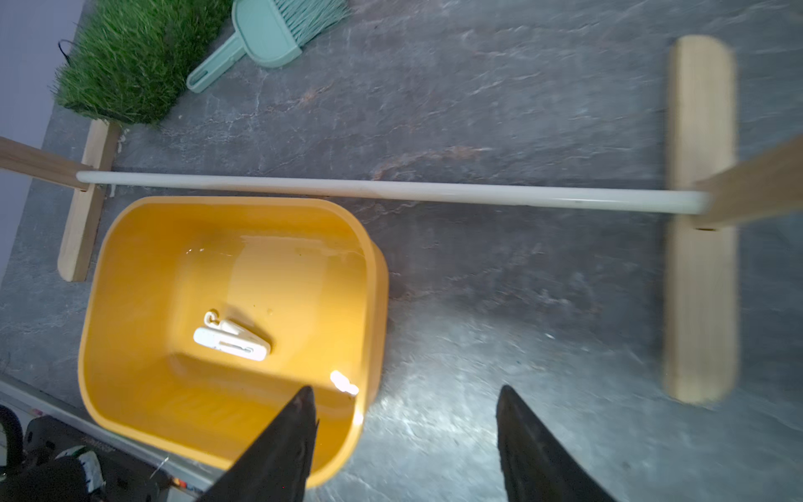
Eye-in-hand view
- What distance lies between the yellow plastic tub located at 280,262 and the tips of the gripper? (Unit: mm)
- about 202 mm
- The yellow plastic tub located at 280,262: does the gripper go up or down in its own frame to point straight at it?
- down
